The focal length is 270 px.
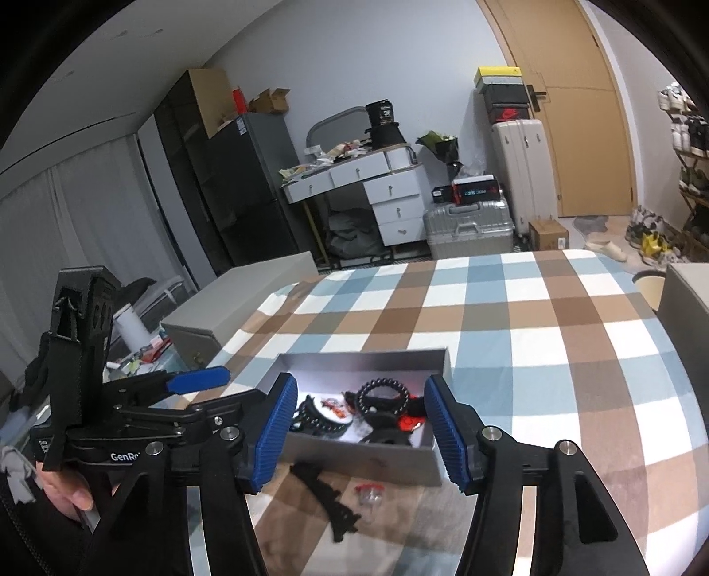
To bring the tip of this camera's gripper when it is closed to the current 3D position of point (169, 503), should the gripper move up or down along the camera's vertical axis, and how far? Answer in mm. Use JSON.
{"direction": "down", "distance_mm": 17}

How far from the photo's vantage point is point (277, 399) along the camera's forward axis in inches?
3.74

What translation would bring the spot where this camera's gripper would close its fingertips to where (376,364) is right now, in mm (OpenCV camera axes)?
(13, 16, 122)

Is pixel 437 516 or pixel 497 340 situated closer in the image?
pixel 437 516

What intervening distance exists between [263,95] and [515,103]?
1.916 m

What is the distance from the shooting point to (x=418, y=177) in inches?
60.37

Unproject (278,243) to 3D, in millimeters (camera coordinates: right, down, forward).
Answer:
(-671, -519, 2093)

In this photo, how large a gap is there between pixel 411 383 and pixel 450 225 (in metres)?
1.257

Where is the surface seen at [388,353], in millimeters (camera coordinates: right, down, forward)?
(23, 40, 238)

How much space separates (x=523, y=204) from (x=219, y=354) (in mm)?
1565

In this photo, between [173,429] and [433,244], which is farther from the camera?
[433,244]

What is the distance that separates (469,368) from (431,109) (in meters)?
1.971

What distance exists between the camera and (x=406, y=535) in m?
0.144

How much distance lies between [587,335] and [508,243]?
118.4cm

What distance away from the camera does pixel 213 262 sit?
2.644 metres

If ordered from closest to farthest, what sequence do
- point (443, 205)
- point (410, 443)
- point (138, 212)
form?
point (410, 443), point (443, 205), point (138, 212)

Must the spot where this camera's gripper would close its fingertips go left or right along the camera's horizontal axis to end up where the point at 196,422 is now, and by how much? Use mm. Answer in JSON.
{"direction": "left", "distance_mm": 88}

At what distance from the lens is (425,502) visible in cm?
16.4

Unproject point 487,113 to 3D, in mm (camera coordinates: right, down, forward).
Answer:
(840, -1308, 1349)

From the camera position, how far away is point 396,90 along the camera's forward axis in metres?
1.511

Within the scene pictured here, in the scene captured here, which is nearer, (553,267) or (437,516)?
(437,516)

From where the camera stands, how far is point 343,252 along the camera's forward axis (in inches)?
79.25

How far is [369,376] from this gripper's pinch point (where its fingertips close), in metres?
0.138

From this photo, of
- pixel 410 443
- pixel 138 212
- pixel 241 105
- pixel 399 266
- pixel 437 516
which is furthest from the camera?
pixel 138 212

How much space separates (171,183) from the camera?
219.0 cm

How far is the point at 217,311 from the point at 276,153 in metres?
1.812

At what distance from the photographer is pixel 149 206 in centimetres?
237.6
